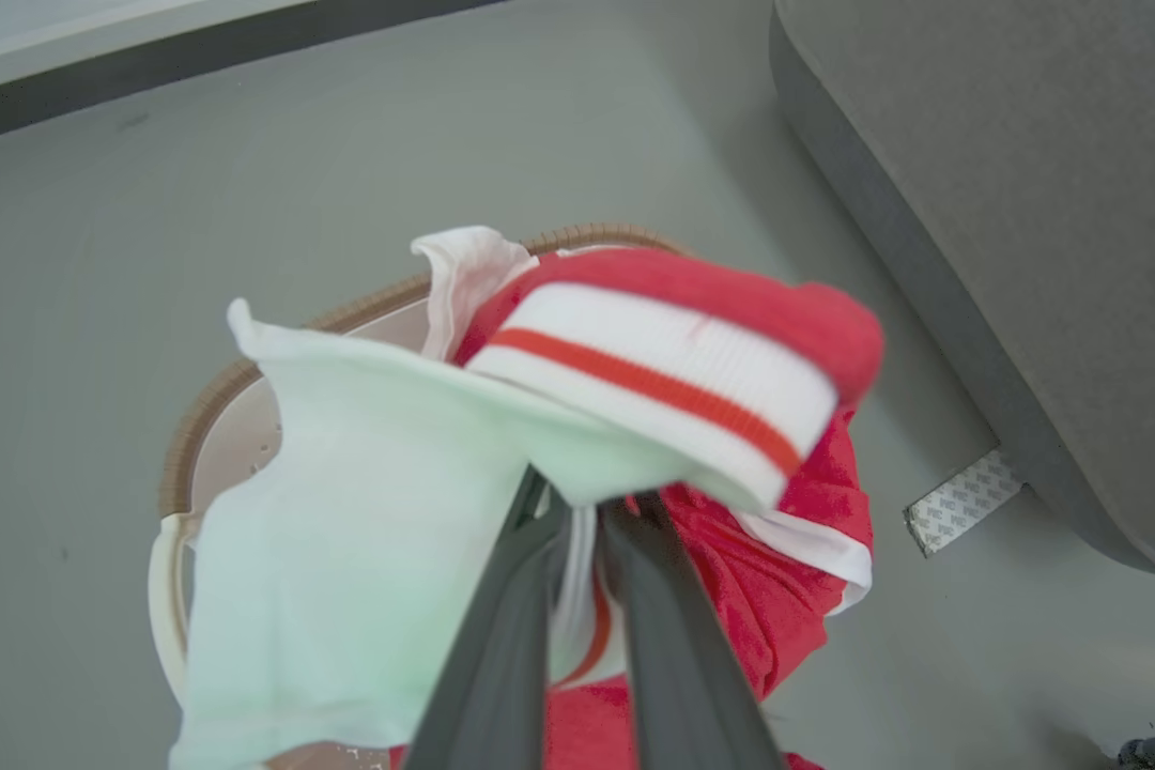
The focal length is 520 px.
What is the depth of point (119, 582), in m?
0.341
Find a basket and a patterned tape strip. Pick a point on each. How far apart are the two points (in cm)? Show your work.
Basket: pixel (199, 412), depth ≈ 23.3 cm
Patterned tape strip: pixel (961, 499), depth ≈ 43.6 cm
Gap across the image ≈ 50.7 cm
Depth gap = 43.6 - 23.3 = 20.3 cm
Total distance = √(gap across the image² + depth gap²) = √(50.7² + 20.3²) = 54.6 cm
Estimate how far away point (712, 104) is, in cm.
52.5
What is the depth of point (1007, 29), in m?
0.276
